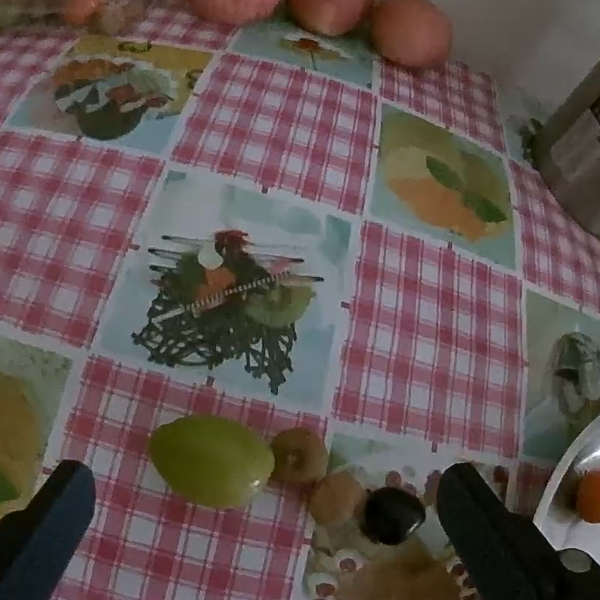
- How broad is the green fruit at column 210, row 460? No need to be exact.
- Approximately 49 mm
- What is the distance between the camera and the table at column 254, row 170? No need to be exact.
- Approximately 260 mm
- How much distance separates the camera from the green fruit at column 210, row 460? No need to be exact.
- Approximately 173 mm
